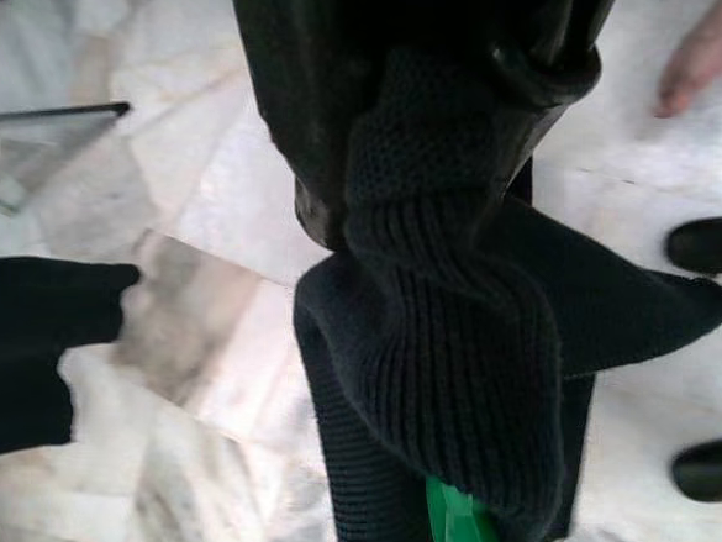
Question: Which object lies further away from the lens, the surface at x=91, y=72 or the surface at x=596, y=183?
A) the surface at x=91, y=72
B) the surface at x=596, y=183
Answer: A)

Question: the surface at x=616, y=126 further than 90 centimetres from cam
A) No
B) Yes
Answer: A)

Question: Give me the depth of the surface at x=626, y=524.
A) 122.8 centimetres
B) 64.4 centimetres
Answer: B)

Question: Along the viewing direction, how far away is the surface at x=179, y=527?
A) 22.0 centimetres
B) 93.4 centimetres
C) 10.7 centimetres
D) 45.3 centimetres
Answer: B)

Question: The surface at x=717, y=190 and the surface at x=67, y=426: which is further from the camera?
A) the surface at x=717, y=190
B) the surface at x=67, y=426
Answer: B)

